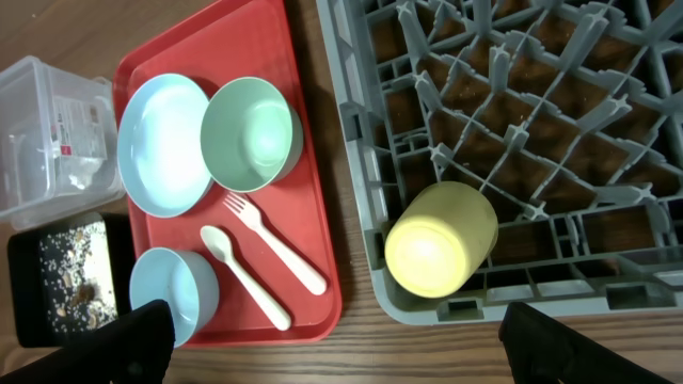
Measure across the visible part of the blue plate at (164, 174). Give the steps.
True size ~ 18.5 cm
Edge pixels: (160, 76), (166, 217)
Size in pixels = sqrt((166 - 160)**2 + (217 - 76)**2) = 141 px
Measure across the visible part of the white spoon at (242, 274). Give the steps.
True size ~ 15.8 cm
Edge pixels: (205, 226), (285, 330)
Size in pixels = sqrt((285 - 205)**2 + (330 - 226)**2) = 131 px
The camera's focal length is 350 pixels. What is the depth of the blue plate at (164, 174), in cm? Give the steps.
Distance = focal length * true size / size in pixels = 350 * 18.5 / 141 = 45.9 cm
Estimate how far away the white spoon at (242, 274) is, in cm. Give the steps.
Distance = focal length * true size / size in pixels = 350 * 15.8 / 131 = 42.2 cm
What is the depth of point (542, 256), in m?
0.283
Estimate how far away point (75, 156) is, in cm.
43.9
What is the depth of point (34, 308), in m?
0.583
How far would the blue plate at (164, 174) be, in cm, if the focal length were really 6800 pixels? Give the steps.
Distance = focal length * true size / size in pixels = 6800 * 18.5 / 141 = 892.2 cm
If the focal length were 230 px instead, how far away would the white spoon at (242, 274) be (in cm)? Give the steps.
Distance = focal length * true size / size in pixels = 230 * 15.8 / 131 = 27.7 cm
